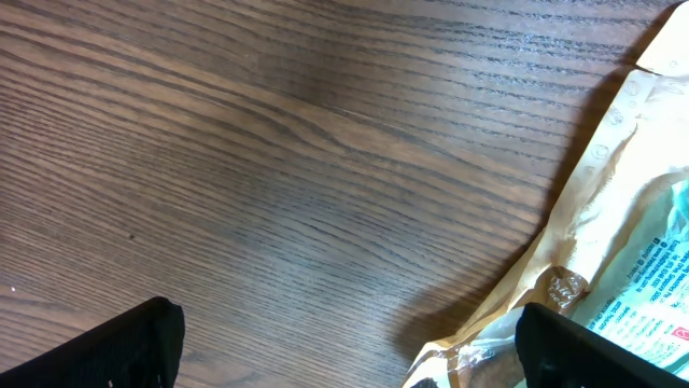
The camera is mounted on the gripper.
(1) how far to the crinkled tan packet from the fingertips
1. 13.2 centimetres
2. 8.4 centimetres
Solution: 1
